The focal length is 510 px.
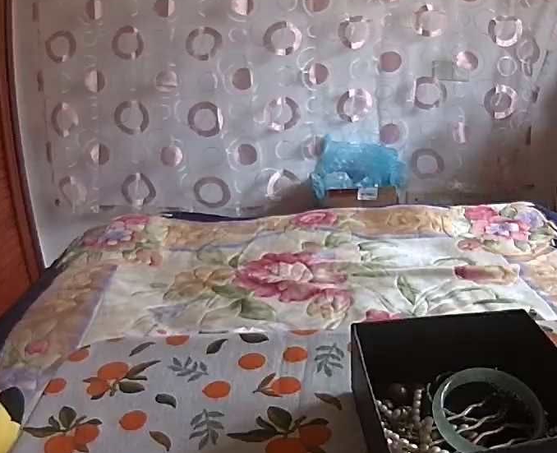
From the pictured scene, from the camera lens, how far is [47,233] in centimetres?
223.6

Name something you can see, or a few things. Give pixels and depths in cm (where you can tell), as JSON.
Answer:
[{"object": "floral quilt", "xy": [321, 267], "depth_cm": 123.3}, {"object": "green bangle", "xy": [488, 412]}]

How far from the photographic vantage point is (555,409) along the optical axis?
0.875 feet

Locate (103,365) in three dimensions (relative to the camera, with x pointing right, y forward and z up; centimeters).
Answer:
(-15.2, 40.0, -10.9)

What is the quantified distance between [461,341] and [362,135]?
1908mm

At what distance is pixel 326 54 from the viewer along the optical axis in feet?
6.672

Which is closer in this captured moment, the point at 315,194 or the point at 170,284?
the point at 170,284

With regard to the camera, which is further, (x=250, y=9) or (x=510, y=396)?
(x=250, y=9)

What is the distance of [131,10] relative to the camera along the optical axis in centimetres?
194.0

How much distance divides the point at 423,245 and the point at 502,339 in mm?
1017

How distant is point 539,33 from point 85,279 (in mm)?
2006

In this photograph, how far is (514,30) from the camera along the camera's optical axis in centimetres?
192.5

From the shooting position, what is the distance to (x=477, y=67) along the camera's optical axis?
1.994 m

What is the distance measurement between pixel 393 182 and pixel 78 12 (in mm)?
1546

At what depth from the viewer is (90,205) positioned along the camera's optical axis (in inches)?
86.80

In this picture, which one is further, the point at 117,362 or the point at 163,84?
the point at 163,84

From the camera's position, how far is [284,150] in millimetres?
2160

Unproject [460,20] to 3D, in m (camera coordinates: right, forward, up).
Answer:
(0.716, 1.939, 0.907)
